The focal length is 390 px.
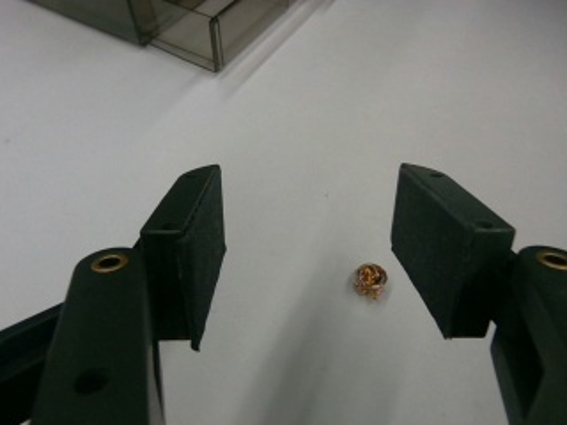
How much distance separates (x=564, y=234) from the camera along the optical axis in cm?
16.6

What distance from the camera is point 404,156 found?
0.188 meters

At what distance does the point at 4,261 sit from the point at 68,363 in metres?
0.133

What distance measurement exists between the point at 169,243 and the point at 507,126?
0.640 ft

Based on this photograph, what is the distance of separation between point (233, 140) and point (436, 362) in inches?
5.21

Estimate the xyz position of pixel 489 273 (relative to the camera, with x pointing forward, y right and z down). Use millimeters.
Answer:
(77, 42, 12)

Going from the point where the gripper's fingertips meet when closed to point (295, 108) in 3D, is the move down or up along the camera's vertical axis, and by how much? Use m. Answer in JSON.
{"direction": "up", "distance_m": 0.057}

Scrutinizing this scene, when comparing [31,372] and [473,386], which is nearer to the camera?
[31,372]

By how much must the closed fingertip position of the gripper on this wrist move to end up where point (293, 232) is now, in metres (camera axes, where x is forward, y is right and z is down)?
(0.053, -0.006, 0.007)

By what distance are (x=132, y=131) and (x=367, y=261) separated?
133 mm

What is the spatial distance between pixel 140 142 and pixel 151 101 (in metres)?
0.030

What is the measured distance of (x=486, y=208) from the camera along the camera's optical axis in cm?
8.2

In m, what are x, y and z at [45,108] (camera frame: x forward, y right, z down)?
(0.204, -0.127, -0.055)

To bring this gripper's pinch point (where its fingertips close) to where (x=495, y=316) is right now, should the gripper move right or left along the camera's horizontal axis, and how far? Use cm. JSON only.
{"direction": "right", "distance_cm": 3.4}

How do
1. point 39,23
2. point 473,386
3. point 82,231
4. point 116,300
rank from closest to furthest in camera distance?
point 116,300 → point 473,386 → point 82,231 → point 39,23

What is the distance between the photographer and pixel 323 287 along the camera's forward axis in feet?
0.495

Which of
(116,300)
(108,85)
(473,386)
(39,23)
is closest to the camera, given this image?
(116,300)

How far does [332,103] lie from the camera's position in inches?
8.21

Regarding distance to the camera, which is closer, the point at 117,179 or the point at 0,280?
the point at 0,280

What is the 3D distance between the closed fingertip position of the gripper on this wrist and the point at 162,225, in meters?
0.048

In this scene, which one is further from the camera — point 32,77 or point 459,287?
point 32,77

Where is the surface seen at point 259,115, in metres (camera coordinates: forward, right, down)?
(0.202, -0.013, -0.051)

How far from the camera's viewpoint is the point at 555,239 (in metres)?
0.164

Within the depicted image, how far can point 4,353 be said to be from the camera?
0.215ft

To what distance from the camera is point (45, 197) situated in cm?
17.3

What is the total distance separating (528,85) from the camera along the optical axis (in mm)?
219

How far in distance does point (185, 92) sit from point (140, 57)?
0.143 ft
